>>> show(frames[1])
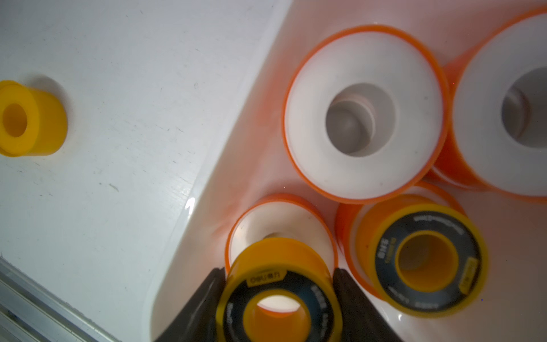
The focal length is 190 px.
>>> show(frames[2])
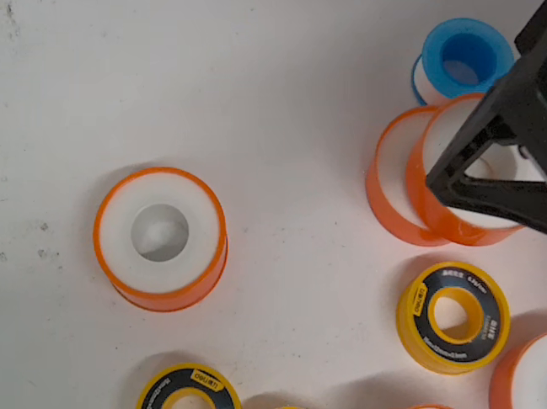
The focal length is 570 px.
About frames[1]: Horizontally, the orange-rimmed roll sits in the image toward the right.
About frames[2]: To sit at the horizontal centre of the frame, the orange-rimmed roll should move right.
